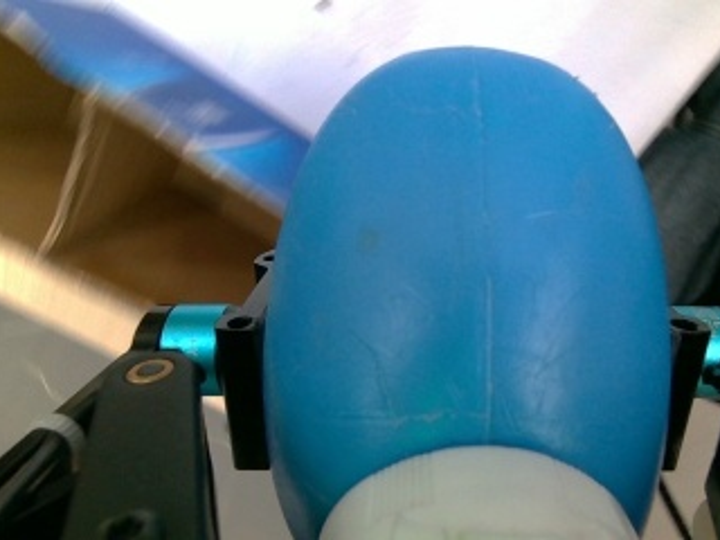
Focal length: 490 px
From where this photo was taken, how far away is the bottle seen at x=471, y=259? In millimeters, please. 66
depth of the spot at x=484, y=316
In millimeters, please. 64
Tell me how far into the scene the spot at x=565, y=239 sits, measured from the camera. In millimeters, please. 66
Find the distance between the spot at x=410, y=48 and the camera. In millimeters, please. 351
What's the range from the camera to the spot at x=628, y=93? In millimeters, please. 345
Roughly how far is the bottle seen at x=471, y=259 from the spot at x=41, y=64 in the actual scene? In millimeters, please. 403
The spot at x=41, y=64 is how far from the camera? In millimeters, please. 358
